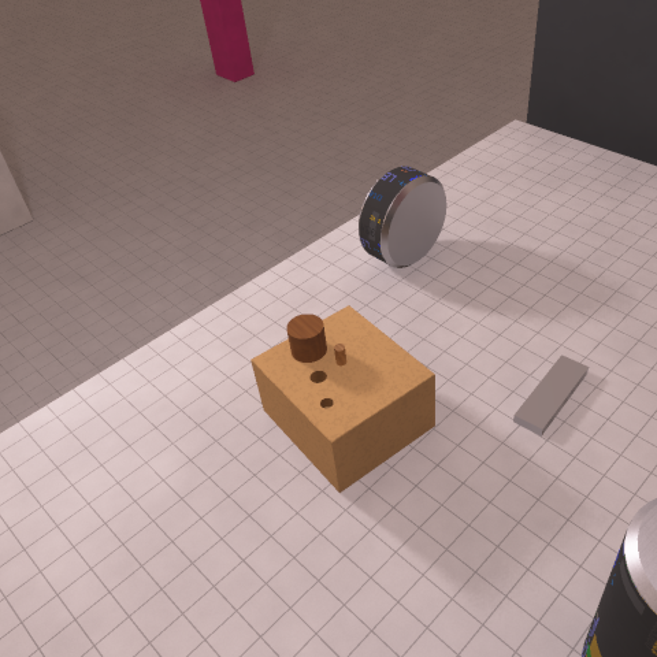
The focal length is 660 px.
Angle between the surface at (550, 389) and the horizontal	0°
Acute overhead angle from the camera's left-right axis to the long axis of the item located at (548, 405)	49°
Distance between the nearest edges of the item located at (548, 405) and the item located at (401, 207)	16 cm
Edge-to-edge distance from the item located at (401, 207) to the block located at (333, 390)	9 cm
